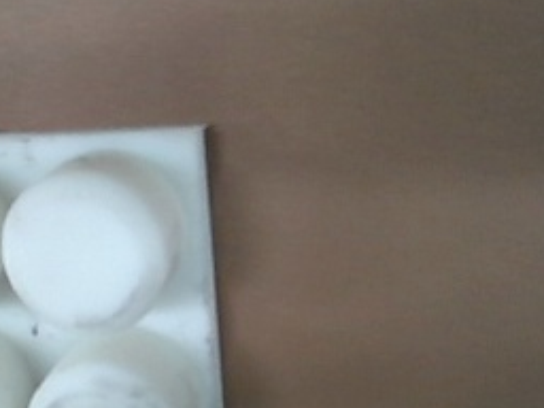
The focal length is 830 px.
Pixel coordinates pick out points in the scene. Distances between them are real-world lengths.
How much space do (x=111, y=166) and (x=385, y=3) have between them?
48 mm

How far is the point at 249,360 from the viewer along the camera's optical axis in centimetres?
14.6

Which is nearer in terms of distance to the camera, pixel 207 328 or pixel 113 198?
pixel 113 198

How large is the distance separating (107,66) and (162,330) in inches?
1.77

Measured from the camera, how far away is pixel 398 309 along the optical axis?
5.54 inches

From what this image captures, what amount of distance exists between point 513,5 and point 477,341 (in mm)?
53

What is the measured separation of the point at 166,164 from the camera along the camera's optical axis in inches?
5.23

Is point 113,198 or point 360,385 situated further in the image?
point 360,385

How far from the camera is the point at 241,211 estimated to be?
138 millimetres

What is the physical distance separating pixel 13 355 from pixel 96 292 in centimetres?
3.2

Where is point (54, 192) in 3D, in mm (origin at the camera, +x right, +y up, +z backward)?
(-32, 2, -117)

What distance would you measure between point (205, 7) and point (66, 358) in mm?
61

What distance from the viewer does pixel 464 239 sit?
137 mm

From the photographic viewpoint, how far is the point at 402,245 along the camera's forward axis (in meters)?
0.138

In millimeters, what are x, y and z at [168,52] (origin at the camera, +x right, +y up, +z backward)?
(-17, 24, -132)

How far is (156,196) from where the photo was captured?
0.404 feet

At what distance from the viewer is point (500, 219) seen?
0.444 feet

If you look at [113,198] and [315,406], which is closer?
[113,198]

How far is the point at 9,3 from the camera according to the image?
132 mm

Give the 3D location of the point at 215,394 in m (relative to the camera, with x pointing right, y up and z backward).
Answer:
(-0.010, -0.033, -0.143)
